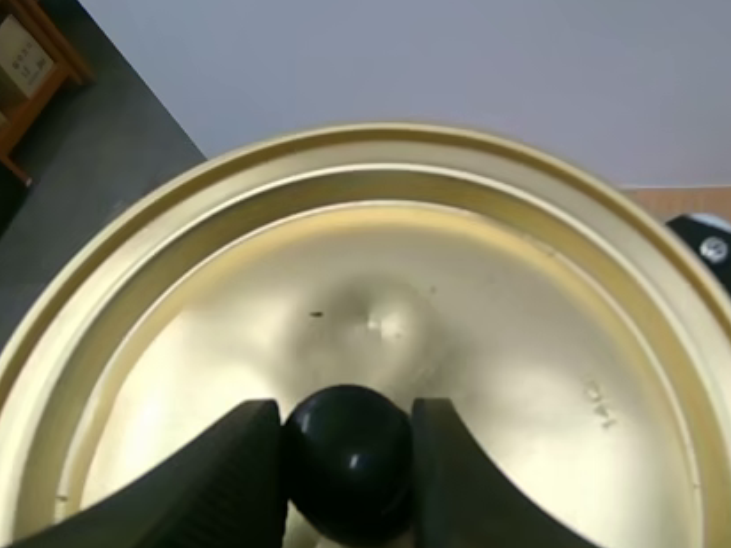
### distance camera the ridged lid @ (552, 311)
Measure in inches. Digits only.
5.9

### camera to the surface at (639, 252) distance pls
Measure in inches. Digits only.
5.7

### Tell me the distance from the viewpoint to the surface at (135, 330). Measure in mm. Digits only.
166

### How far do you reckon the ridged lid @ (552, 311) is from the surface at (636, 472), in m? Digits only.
0.038

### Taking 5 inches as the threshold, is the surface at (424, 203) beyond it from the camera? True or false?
True.

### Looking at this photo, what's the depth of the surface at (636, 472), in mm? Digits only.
137

